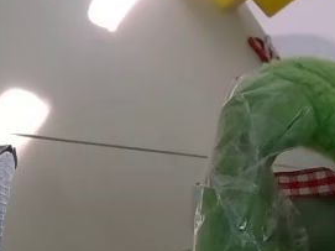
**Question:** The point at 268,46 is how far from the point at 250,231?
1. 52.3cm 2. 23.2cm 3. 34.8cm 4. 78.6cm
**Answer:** 4

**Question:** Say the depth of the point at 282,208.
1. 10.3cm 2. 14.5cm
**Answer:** 1

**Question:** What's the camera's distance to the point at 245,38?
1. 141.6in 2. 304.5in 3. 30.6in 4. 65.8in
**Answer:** 3

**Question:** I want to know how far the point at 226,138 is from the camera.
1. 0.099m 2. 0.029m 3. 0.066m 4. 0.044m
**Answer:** 1

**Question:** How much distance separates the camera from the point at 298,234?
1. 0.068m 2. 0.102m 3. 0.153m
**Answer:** 2

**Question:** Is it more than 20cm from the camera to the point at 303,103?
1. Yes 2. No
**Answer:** 2

